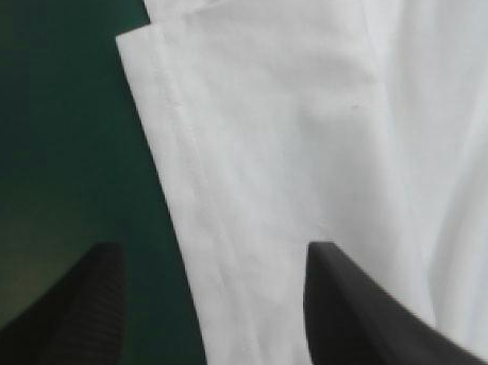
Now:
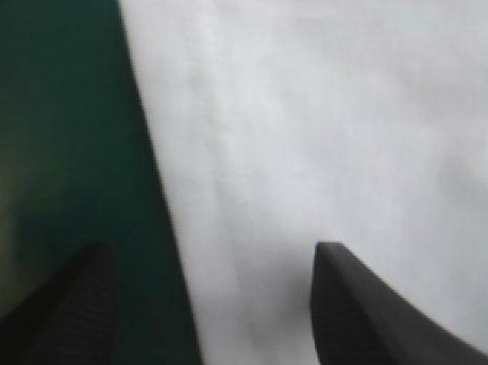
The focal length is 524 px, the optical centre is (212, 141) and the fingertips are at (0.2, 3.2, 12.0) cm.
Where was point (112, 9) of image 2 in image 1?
[111, 47]
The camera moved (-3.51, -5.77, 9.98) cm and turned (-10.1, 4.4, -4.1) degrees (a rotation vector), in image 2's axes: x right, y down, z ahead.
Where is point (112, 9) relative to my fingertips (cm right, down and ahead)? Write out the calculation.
Same point in image 1: (111, 47)
Lens distortion: small
Without the rotation = (111, 47) rotated by (10.1, -4.4, 4.1) degrees = (73, -64)
Parallax in y = -64 - 9 = -73 px
Pixels from centre = -64 - 141 = -205 px
Depth = (focal length * move down - pixels from centre * move ahead) / parallax = (524 * (-5.77) - (-205) * 9.98) / (-73) = (-3023.48 - (-2045.9)) / (-73) = -977.58 / (-73) = 13.4 cm
Right of the camera = (x - centre x) * depth / focal length = (112 - 212) * 13.4 / 524 = -2.6 cm
Down from the camera = (y - centre y) * depth / focal length = (9 - 141) * 13.4 / 524 = -3.4 cm
From the fingertips = (right, down, depth) - fingertips = (-2.6, -3.4, 13.4) - (0.2, 3.2, 12.0) = (-2.8, -6.6, 1.4) cm
Between the fingers? no
